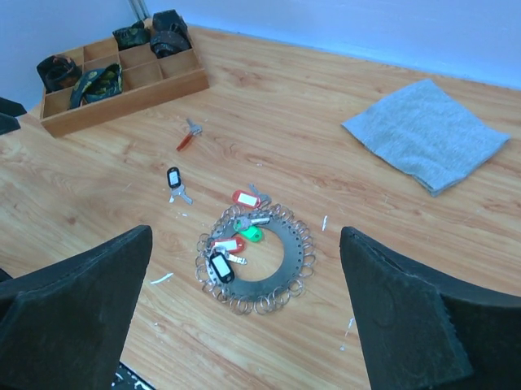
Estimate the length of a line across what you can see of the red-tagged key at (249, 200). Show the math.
Physical span ≈ 4.8 cm
Edge pixels: (233, 195), (260, 204)
Span in pixels = √((260 − 233)² + (204 − 195)²) = 28 px
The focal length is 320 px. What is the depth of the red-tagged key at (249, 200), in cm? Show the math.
Depth = focal length × physical span / span in pixels = 320 × 4.8 / 28 = 54.9 cm
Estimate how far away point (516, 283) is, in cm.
39.2
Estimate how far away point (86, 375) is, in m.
0.09
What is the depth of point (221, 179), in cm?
54.3
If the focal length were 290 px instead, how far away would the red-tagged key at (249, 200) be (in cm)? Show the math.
Depth = focal length × physical span / span in pixels = 290 × 4.8 / 28 = 49.7 cm
